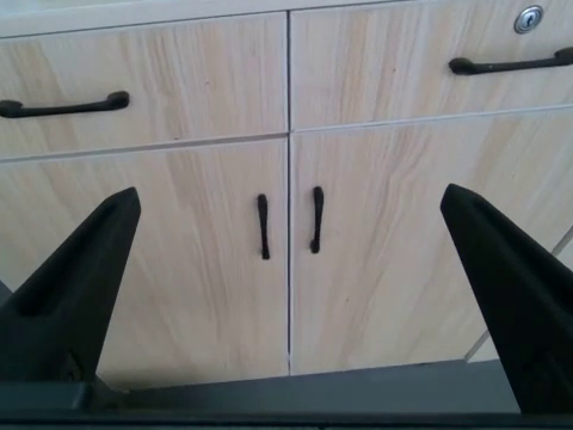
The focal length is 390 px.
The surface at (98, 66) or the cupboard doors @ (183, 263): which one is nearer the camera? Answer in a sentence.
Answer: For the surface at (98, 66) versus the cupboard doors @ (183, 263), closer to the camera is the surface at (98, 66).
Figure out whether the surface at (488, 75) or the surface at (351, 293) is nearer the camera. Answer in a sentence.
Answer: In the comparison between the surface at (351, 293) and the surface at (488, 75), the closer to the camera is the surface at (488, 75).
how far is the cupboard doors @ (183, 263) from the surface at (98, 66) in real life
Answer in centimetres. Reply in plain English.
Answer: Straight-line distance, the surface at (98, 66) to the cupboard doors @ (183, 263): 37 cm.
